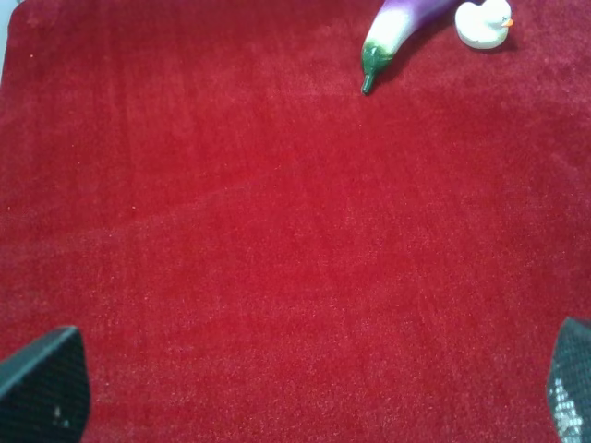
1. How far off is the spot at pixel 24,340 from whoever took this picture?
38 cm
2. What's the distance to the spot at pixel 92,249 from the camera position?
42 cm
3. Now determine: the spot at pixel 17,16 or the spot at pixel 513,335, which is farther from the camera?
the spot at pixel 17,16
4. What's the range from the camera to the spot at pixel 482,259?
41 cm
